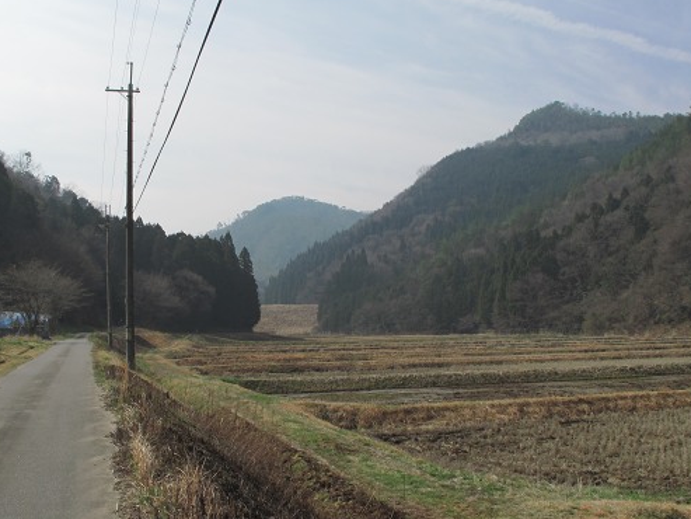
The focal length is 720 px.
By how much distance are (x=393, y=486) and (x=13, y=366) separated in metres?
24.1

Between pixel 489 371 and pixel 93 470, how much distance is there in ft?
94.2

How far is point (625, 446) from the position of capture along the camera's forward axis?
17.4m

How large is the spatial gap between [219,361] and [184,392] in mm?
23067

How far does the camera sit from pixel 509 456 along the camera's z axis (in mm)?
16589

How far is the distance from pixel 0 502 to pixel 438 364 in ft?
116

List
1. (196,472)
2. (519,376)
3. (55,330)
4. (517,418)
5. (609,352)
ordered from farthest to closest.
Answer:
(55,330) > (609,352) > (519,376) > (517,418) > (196,472)

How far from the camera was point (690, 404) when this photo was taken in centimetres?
2443

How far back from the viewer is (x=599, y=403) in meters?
24.3

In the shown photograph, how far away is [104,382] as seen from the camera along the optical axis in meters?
22.0

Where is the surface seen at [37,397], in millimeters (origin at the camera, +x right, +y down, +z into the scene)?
(-8362, 3748, 19063)

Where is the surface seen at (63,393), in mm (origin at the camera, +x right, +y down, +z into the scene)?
(-8005, 3808, 20022)

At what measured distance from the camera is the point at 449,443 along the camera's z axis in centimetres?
1845

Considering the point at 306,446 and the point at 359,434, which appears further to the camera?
the point at 359,434

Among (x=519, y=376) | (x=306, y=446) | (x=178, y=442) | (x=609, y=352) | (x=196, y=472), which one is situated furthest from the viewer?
(x=609, y=352)

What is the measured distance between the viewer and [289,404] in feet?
78.1

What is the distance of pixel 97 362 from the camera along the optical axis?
31.4 metres

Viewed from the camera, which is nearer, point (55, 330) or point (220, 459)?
point (220, 459)

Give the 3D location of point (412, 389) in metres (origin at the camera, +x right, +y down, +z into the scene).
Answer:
(2.88, 5.60, 31.19)

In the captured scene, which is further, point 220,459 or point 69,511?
point 220,459

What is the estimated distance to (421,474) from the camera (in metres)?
13.4

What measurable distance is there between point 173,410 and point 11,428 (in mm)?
3724

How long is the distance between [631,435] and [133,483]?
14136 mm
